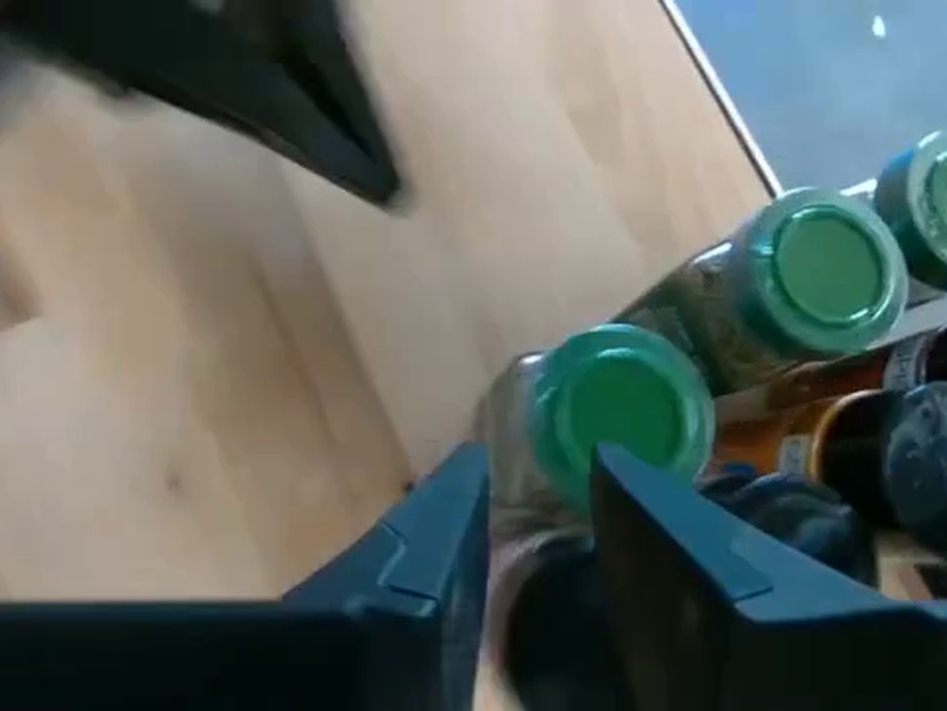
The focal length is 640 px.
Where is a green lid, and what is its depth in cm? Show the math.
Location: (622, 395)
Opposite edges: (533, 436), (704, 386)
Apparent span = √((704 - 533)² + (436 - 386)²) = 178 px
Real span ≈ 4.2 cm
Depth = focal length · real span / apparent span = 640 · 4.2 / 178 = 15.1 cm
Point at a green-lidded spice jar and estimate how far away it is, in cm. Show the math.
Location: (784, 297)
Opposite edges: (728, 240), (811, 360)
Apparent span = √((811 - 728)² + (360 - 240)²) = 146 px
Real span ≈ 3.7 cm
Depth = focal length · real span / apparent span = 640 · 3.7 / 146 = 16.2 cm
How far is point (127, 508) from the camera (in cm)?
26.3
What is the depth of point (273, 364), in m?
0.284
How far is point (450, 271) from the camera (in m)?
0.259
